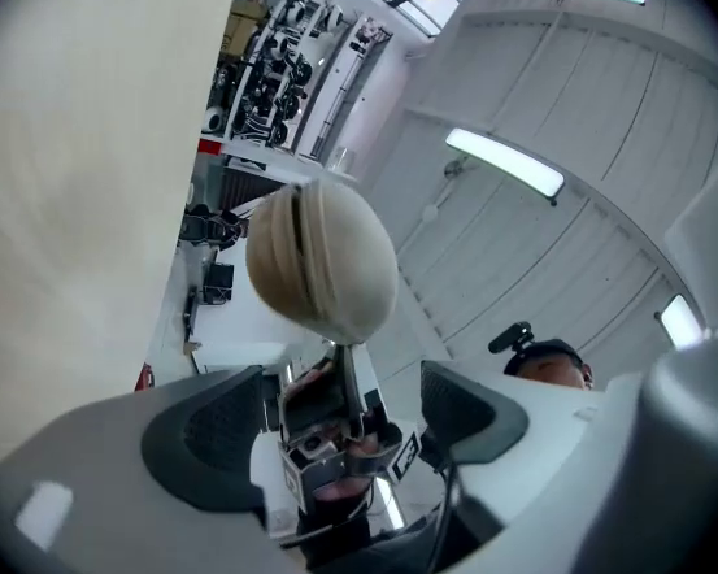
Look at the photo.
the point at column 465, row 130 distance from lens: 1428 mm
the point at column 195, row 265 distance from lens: 3471 mm
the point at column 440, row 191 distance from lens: 2056 mm
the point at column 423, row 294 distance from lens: 2206 mm
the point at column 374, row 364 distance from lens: 2767 mm
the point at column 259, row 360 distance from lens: 4885 mm
